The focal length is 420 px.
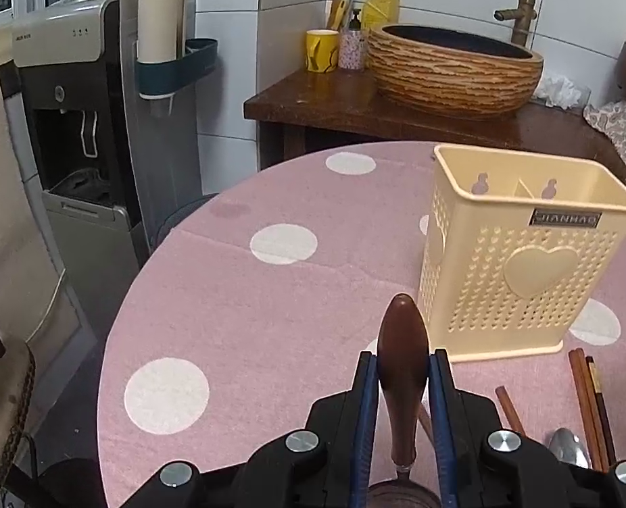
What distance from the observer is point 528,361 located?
0.986ft

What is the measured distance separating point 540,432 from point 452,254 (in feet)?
0.497

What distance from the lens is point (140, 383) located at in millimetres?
295

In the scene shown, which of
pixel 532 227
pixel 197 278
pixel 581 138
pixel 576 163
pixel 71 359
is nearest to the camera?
pixel 532 227

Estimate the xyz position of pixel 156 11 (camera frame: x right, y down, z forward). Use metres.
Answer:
(-0.283, -0.394, 0.574)

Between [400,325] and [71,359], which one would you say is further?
[71,359]

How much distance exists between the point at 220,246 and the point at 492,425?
1.227 ft

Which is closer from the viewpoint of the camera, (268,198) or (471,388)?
(471,388)

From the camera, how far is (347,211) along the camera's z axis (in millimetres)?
476

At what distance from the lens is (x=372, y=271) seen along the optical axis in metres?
0.394

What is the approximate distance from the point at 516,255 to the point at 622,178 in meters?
0.581

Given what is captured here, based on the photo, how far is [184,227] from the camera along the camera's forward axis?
45.1 cm

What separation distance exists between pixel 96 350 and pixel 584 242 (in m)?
1.293

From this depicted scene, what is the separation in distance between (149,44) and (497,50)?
30.21 inches

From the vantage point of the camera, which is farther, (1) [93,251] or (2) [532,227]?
(1) [93,251]

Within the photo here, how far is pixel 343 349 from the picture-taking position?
12.63 inches

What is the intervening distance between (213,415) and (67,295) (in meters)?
0.971

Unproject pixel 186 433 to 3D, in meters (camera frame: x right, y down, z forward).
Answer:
(-0.094, 0.123, 0.263)

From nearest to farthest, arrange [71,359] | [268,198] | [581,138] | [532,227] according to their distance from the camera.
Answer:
1. [532,227]
2. [268,198]
3. [581,138]
4. [71,359]

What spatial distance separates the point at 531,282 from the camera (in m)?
0.251

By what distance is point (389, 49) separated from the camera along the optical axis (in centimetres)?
70.2

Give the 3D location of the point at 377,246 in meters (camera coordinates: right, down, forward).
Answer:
(0.066, -0.007, 0.425)

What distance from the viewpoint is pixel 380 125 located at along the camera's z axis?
0.725 meters
